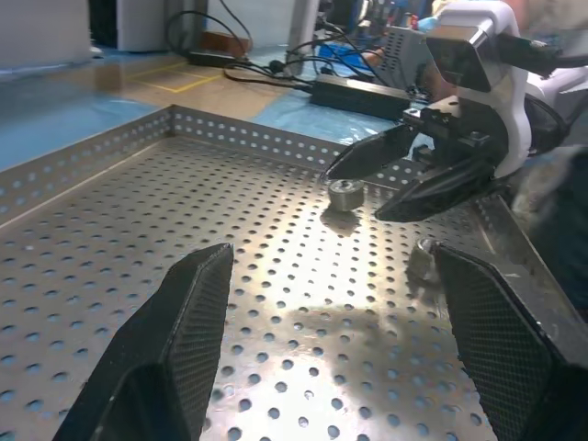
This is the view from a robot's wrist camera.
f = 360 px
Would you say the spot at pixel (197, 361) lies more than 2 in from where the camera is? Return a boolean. true
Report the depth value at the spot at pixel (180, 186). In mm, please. 355 mm
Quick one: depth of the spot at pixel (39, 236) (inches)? 10.0 in
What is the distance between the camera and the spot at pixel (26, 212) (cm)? 27.0 cm
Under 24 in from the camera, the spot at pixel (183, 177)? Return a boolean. true
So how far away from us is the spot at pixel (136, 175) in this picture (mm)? 357 mm
